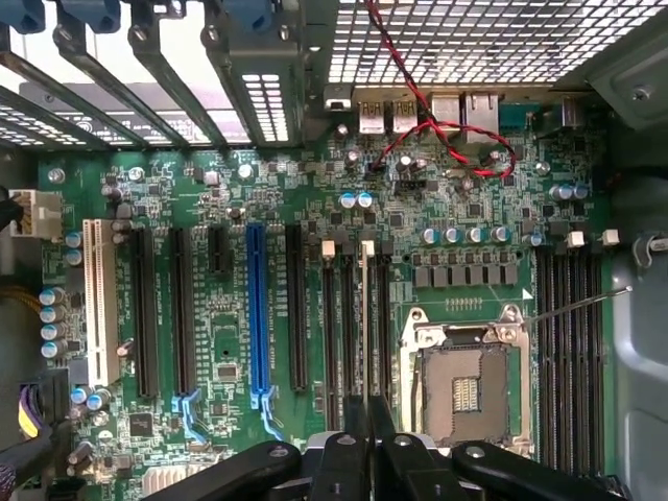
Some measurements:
More than 4.2 inches between the camera and the spot at pixel [210, 132]?
=> yes
Under 20 inches from the camera, the spot at pixel [401, 303]?
=> yes
Which is the more distant of the spot at pixel [314, 186] and the spot at pixel [350, 41]?
=> the spot at pixel [314, 186]
Who is nearer to the camera, the spot at pixel [41, 114] or the spot at pixel [499, 285]?
=> the spot at pixel [41, 114]
Is the spot at pixel [645, 356] out past 20 inches from the camera?
=> no
